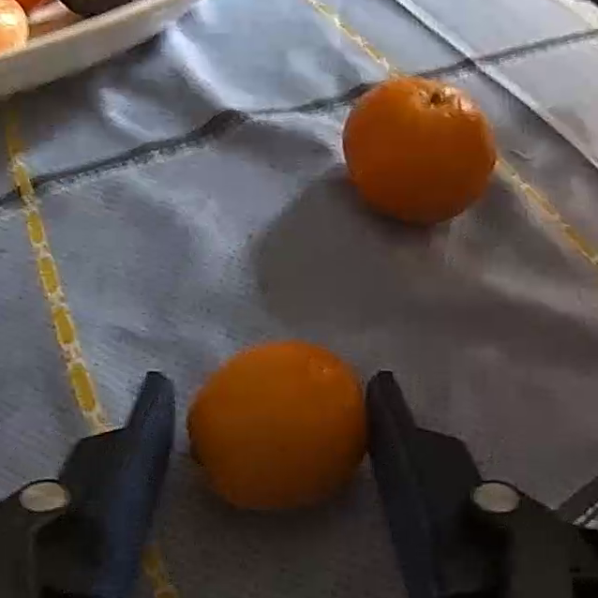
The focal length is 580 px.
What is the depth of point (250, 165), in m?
0.190
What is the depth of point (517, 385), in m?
0.139
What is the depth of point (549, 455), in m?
0.126
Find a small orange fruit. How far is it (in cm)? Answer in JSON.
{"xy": [277, 418], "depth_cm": 10.3}
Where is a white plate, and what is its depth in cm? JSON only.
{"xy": [65, 42], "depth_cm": 17.7}
